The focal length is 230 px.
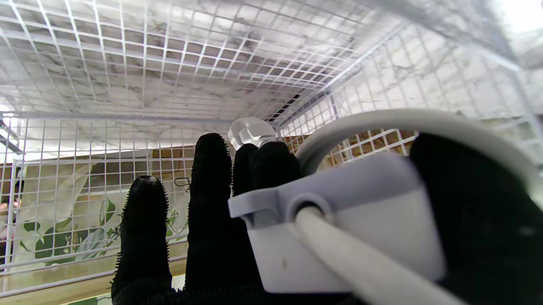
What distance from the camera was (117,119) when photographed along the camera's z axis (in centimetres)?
30.2

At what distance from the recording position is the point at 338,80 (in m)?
0.31

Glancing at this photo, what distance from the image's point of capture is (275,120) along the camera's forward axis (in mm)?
404

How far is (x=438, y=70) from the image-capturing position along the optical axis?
1.062ft

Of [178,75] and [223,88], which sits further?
[223,88]

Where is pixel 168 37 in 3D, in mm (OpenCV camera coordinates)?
(-81, -98, 193)

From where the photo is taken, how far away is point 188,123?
36.2 centimetres

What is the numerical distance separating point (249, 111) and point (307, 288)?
310mm

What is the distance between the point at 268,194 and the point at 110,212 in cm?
68.9

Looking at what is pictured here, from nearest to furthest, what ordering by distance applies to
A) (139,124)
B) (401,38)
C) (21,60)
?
(21,60)
(401,38)
(139,124)

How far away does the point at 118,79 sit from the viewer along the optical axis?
23.4 centimetres

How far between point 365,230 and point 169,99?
28.2 centimetres

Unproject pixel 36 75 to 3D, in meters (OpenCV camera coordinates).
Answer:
(-0.208, -0.073, 0.206)

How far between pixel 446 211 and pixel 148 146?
17.89 inches

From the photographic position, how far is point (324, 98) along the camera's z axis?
35.2 centimetres

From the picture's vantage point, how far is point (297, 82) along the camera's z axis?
295mm

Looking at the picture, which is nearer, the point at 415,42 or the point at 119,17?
the point at 119,17

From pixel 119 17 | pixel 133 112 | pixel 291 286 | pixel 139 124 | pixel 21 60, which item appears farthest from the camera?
pixel 139 124

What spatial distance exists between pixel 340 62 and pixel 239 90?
0.409 feet

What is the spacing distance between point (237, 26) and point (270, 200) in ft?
0.58

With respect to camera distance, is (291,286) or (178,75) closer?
(291,286)

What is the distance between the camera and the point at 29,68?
0.20 m

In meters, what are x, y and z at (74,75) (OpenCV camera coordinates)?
(-0.180, -0.075, 0.216)
